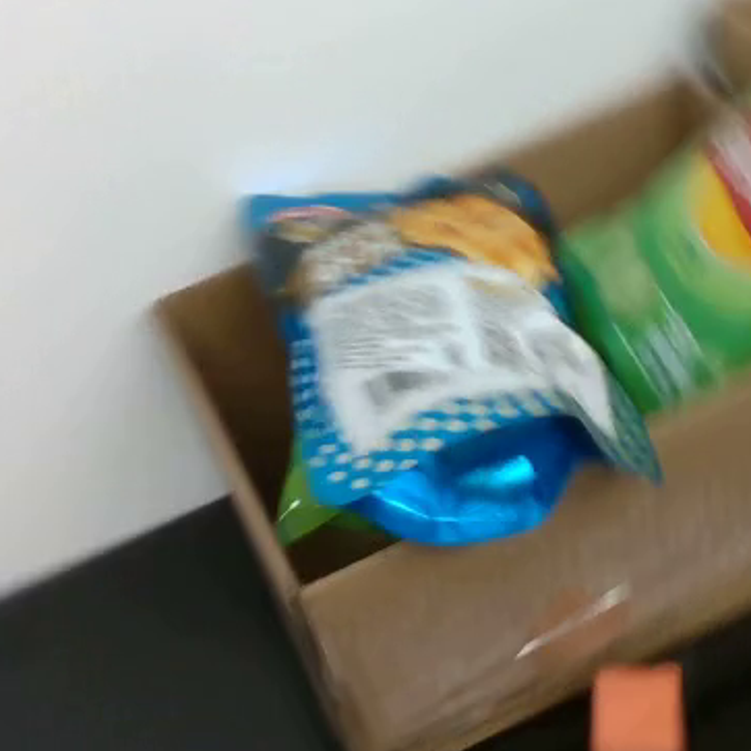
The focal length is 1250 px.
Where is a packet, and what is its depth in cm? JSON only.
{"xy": [447, 394], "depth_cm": 45.7}
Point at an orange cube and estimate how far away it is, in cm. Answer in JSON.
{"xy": [638, 735], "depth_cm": 54.0}
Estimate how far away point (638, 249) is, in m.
0.565
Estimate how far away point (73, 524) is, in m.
0.705
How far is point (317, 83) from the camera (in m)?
0.602
